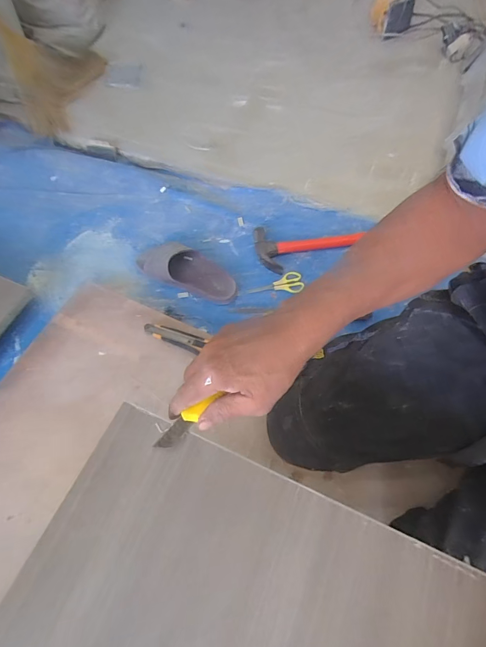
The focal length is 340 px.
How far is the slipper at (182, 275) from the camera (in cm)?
76.8
